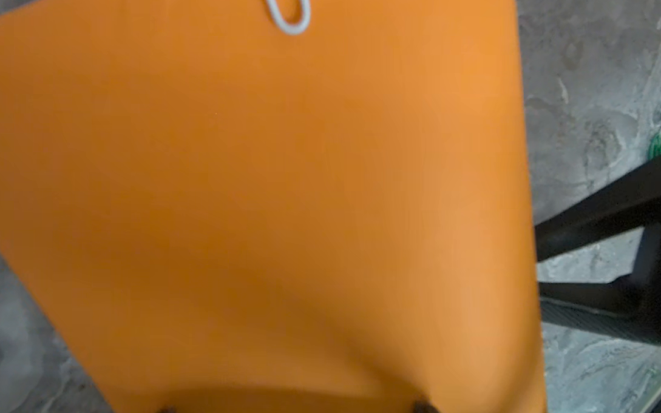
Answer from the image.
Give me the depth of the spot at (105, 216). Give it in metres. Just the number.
0.076

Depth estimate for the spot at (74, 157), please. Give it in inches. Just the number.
2.8

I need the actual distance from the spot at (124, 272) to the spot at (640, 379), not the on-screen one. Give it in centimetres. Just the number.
35.0

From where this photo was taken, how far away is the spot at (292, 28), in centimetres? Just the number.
8.3

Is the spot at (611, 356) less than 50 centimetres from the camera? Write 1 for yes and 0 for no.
1

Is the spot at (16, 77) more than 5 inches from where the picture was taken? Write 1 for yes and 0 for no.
0

